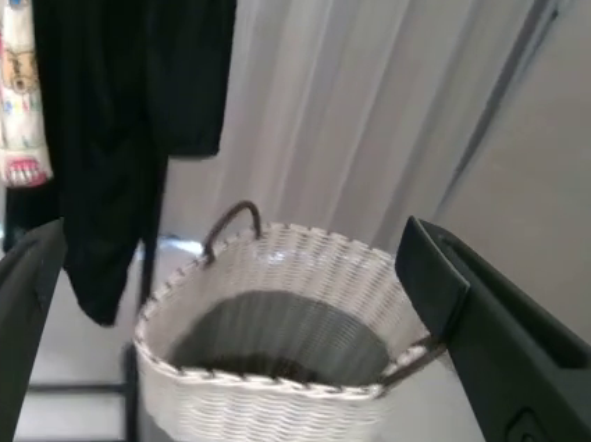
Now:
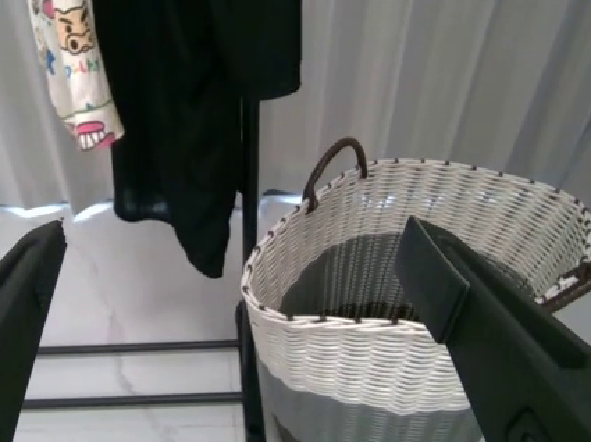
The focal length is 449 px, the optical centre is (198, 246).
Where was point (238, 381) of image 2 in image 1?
[121, 429]
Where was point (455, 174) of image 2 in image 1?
[334, 243]
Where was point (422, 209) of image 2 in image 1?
[305, 271]
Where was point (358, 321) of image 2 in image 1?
[243, 379]
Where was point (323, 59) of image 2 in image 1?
[228, 121]
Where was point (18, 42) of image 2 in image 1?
out of view
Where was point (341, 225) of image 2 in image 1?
[234, 281]
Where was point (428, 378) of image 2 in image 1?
[303, 435]
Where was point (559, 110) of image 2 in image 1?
[415, 195]
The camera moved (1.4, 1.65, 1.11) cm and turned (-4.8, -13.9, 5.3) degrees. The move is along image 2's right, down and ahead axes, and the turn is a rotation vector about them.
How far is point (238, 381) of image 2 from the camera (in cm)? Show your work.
Match in image 1: (121, 429)
Lens distortion: small
Corrected for the turn = (121, 429) rotated by (4.8, 13.9, -5.3) degrees = (246, 386)
Disparity in x = 246 - 238 = 8 px, too small to triangulate
Estimated depth ≈ 93.5 cm
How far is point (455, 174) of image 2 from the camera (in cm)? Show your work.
Match in image 1: (334, 243)
Lens distortion: small
Corrected for the turn = (334, 243) rotated by (4.8, 13.9, -5.3) degrees = (463, 183)
Disparity in y = 183 - 174 = 9 px, too small to triangulate
Estimated depth ≈ 71.1 cm
